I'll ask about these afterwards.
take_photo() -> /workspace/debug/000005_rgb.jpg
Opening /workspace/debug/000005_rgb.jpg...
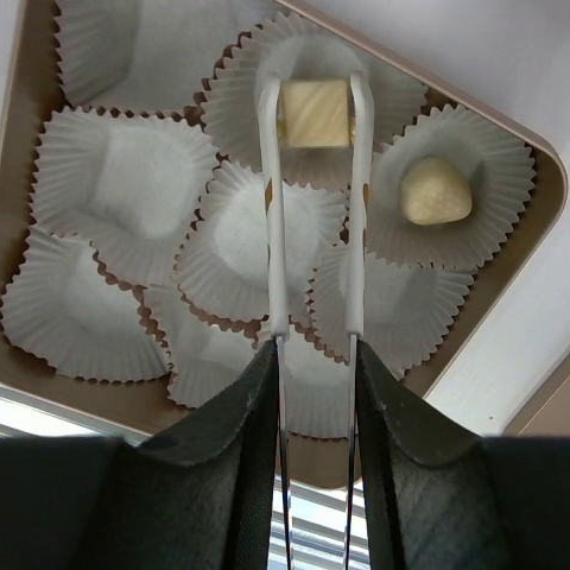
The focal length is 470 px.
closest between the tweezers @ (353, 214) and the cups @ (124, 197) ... The tweezers.
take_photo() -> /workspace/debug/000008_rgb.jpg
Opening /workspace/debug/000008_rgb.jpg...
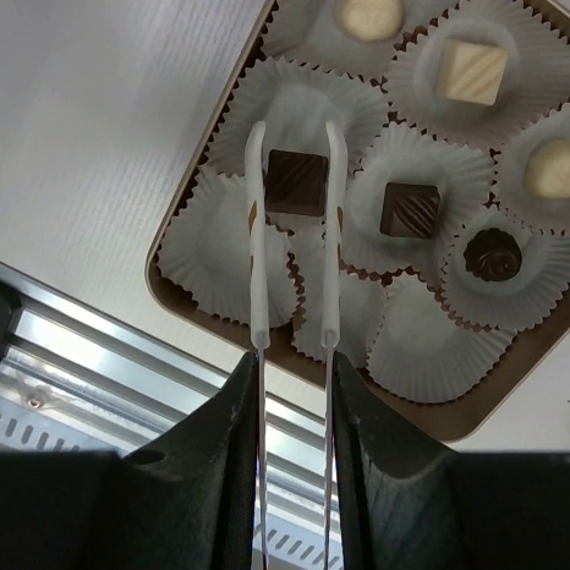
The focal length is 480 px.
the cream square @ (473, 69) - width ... 3 cm.
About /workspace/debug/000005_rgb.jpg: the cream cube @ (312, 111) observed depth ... 17 cm.
